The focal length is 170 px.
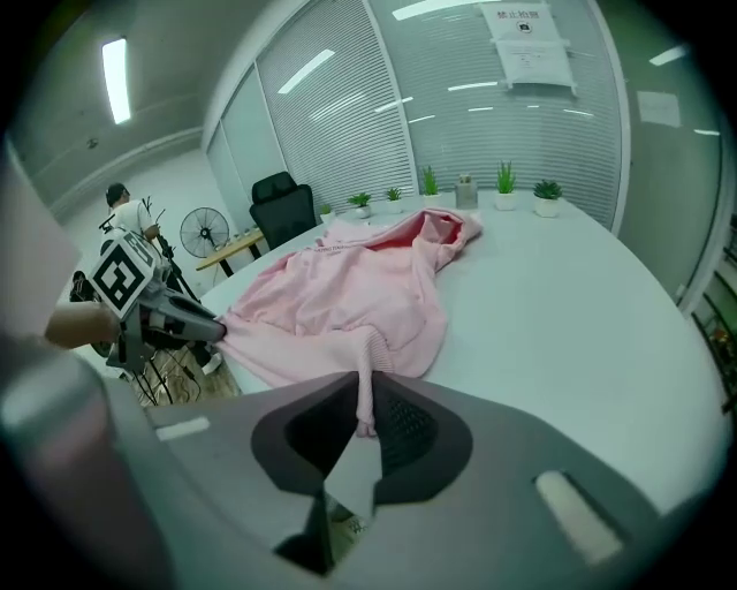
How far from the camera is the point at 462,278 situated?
20.5 centimetres

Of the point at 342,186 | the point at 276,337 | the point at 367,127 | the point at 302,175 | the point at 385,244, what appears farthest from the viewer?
the point at 302,175

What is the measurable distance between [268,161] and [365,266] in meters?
1.910

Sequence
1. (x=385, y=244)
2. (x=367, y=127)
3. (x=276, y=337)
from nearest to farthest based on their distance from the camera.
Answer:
1. (x=276, y=337)
2. (x=385, y=244)
3. (x=367, y=127)

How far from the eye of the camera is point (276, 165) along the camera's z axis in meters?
1.321

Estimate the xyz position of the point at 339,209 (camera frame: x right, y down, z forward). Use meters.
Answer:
(-0.234, -0.622, 1.285)

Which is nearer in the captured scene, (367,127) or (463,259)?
(463,259)

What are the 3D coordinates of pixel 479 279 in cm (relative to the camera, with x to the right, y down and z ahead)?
(13.7, -1.1, 19.4)

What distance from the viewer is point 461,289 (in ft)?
0.621

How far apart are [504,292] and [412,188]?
0.949m

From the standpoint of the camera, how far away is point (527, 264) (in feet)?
0.622

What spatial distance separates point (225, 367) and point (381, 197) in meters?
1.141

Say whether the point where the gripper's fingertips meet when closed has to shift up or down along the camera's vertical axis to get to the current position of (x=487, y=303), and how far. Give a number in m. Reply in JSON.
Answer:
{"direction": "up", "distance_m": 0.037}

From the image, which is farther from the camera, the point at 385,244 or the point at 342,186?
the point at 342,186

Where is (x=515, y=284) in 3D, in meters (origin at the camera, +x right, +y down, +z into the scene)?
(0.172, -0.005, 0.170)

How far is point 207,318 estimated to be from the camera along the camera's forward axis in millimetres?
196

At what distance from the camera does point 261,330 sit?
0.184 m

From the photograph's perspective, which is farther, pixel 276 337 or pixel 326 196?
pixel 326 196

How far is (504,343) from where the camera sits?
0.394 feet

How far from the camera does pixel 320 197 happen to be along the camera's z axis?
51.73 inches

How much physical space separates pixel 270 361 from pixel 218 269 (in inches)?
140.59

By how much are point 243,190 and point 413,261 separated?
2748 millimetres

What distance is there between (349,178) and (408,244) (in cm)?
107.8

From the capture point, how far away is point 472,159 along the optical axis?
659 mm

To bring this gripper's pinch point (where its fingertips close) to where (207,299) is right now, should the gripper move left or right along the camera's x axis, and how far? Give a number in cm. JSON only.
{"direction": "left", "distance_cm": 47.4}

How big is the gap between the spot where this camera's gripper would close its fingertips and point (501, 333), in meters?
0.126

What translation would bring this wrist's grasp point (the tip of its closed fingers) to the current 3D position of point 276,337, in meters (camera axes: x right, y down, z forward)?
(-0.090, -0.002, 0.062)
